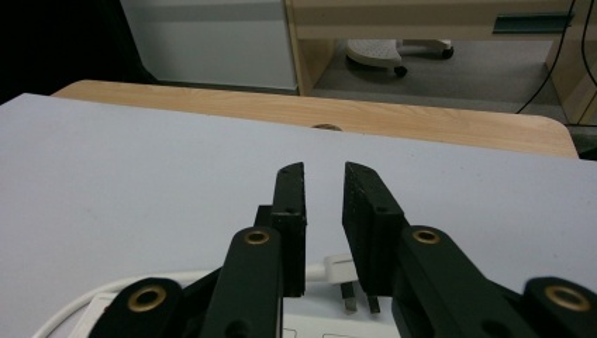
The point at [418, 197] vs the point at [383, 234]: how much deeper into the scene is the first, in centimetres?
17.7 cm.
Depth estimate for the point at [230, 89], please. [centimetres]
157.8 cm.
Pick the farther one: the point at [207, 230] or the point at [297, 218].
The point at [207, 230].
